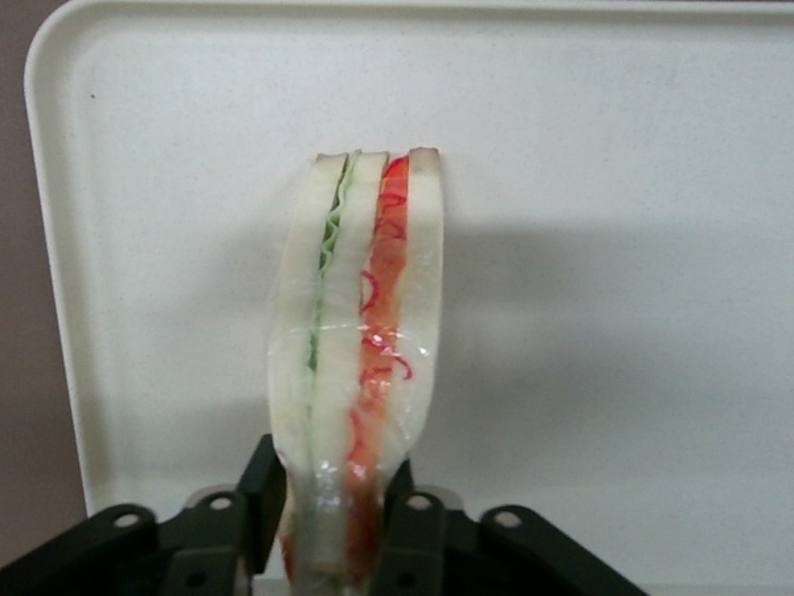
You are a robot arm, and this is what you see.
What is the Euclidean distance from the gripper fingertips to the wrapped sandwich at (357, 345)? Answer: approximately 4.3 cm
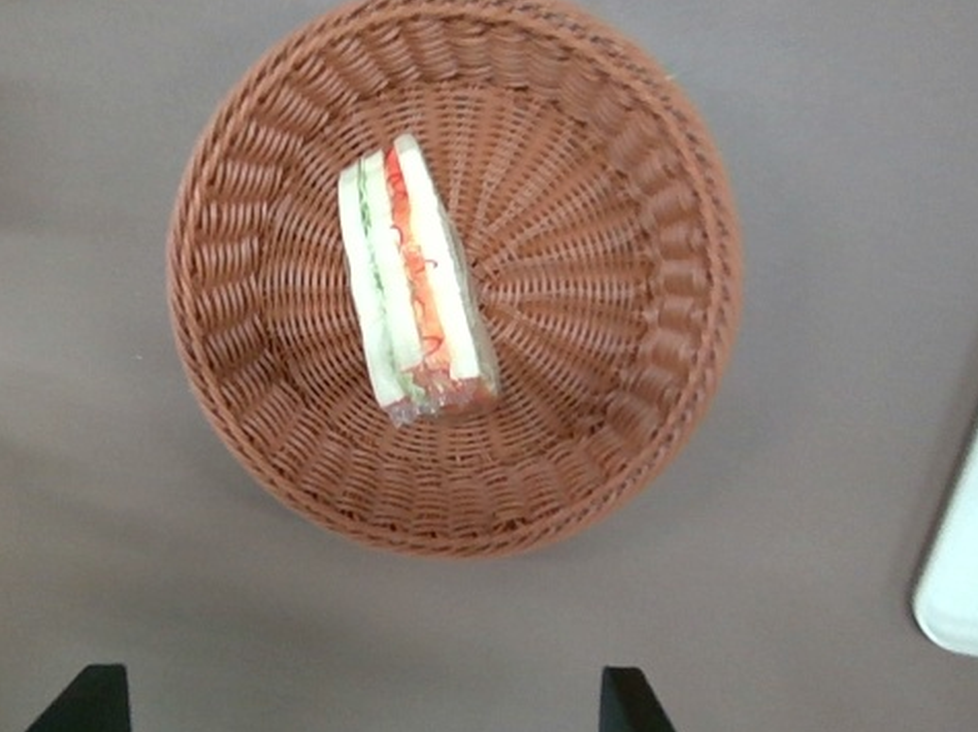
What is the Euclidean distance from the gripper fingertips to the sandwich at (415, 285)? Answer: approximately 23.4 cm
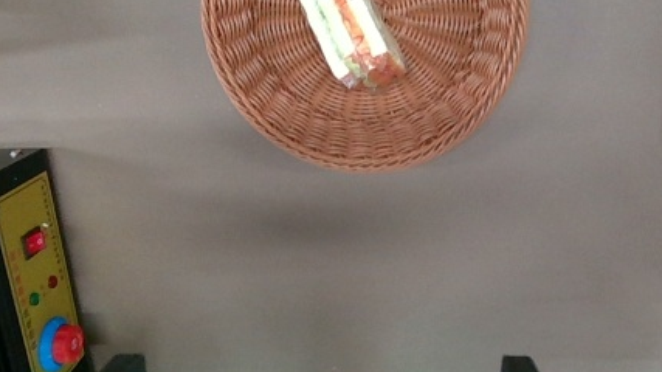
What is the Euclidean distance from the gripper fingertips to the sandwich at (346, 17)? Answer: approximately 37.6 cm
